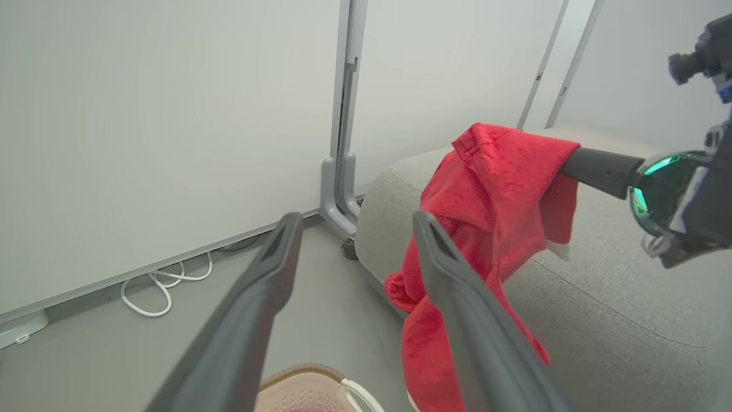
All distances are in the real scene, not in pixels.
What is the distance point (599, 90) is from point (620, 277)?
47.16 inches

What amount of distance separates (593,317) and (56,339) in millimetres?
895

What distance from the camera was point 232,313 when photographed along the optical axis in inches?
2.65

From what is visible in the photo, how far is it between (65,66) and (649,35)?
1.636 meters

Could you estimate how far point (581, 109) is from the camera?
124.3 cm

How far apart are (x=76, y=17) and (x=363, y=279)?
73.4 cm

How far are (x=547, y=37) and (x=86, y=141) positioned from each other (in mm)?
1567

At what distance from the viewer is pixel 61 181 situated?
466 mm

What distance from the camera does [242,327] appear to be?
2.55 inches

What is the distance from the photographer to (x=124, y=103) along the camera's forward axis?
0.475 meters

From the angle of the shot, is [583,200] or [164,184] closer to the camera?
[583,200]

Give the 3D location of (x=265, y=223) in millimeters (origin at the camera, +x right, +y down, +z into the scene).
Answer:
(-267, 46, 786)

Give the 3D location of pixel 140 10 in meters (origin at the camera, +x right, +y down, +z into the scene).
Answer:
(-0.351, -0.304, 0.433)

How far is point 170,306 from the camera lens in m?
0.639

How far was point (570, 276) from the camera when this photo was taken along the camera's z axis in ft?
1.167

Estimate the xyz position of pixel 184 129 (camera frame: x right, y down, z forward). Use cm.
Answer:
(-34.6, -14.7, 55.3)

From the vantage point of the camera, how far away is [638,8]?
0.990 m

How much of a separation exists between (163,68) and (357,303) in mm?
616

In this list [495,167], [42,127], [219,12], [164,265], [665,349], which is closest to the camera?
[495,167]

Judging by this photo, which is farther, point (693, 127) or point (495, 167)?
point (693, 127)

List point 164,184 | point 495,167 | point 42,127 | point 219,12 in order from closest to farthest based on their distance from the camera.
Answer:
point 495,167 → point 42,127 → point 219,12 → point 164,184

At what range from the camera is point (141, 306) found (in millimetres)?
629

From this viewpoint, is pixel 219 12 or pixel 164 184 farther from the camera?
pixel 164 184
